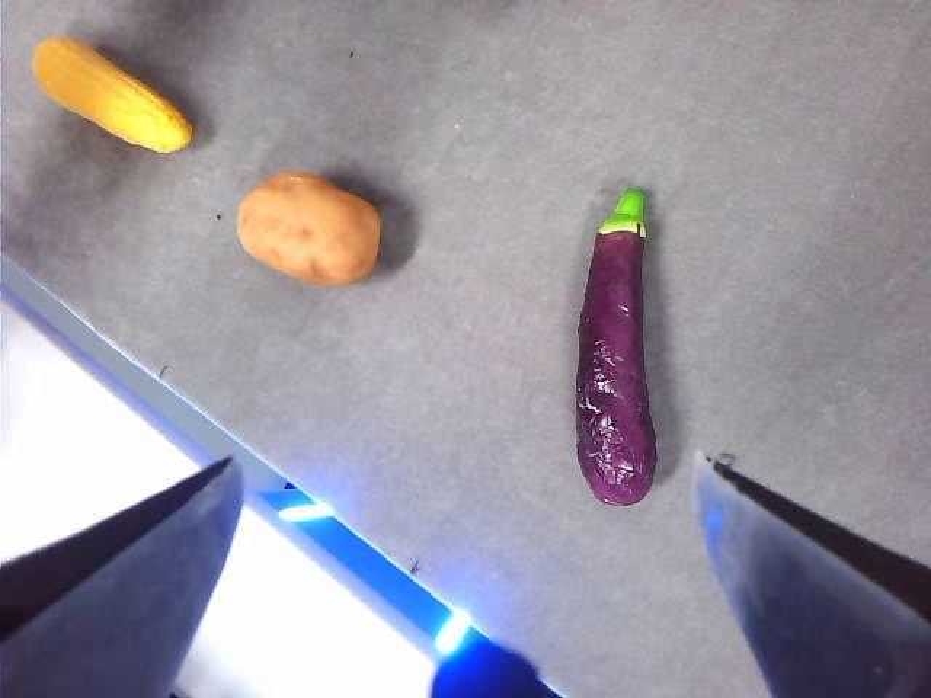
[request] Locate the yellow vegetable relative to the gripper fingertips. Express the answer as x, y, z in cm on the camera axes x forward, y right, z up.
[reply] (29.9, -24.0, 19.1)
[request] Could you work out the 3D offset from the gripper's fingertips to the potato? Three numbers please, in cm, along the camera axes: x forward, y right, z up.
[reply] (23.4, -9.5, 9.1)
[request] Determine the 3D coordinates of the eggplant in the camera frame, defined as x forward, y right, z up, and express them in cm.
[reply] (34.2, 7.3, -0.9)
